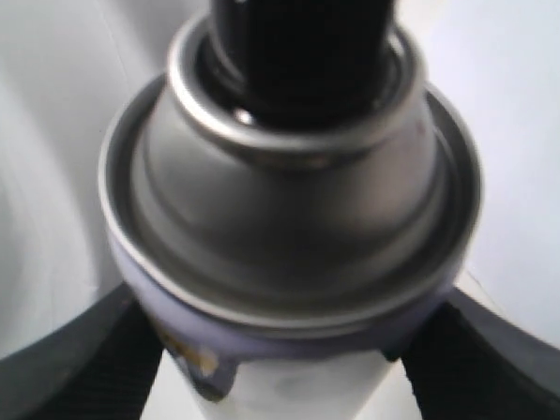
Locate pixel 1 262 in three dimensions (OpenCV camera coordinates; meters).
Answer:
(-0.523, 0.097, 0.877)

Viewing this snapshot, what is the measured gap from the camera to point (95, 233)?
2.976 ft

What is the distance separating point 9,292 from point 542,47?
994mm

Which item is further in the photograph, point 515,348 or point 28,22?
point 28,22

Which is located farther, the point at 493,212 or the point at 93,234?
the point at 93,234

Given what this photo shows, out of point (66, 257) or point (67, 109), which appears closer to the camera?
point (67, 109)

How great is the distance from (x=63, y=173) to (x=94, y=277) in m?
0.272

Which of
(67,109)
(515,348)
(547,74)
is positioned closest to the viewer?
(515,348)

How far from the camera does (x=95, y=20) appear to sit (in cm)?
65.4

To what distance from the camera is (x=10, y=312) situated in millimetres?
940

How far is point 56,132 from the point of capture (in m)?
0.749

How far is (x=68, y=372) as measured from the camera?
0.244 ft

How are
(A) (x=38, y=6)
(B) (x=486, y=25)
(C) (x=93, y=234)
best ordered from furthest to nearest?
(C) (x=93, y=234), (A) (x=38, y=6), (B) (x=486, y=25)

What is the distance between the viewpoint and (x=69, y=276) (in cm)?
95.0

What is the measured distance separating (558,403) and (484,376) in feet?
0.053

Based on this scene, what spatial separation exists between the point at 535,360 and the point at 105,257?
970 millimetres

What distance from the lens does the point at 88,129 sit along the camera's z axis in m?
0.769

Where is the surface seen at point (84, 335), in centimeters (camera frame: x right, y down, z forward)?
(-3.5, 2.3, 8.5)

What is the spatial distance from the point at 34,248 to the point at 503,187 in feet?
2.910

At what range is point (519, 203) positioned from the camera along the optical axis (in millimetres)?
202

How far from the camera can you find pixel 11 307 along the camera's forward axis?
936 mm

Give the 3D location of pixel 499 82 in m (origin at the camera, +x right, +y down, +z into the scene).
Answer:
(0.102, -0.059, 0.214)

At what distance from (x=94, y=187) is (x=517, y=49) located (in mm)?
778
